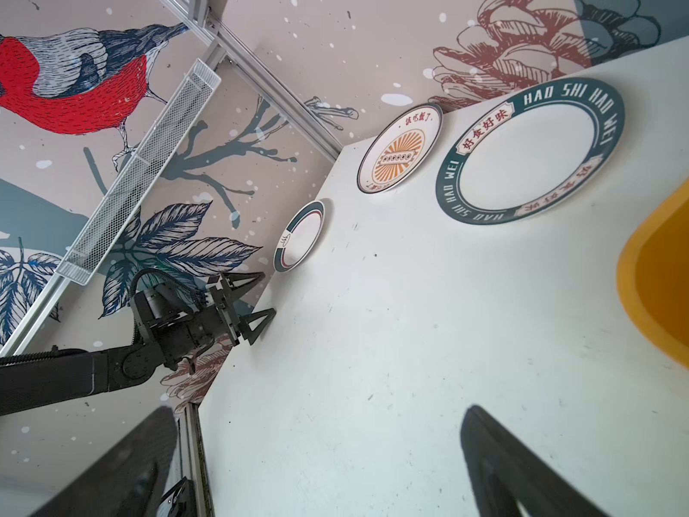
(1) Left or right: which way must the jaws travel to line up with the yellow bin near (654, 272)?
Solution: right
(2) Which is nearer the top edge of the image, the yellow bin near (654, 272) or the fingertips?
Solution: the yellow bin near (654, 272)
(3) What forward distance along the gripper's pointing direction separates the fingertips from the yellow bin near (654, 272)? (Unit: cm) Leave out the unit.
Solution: 7.4
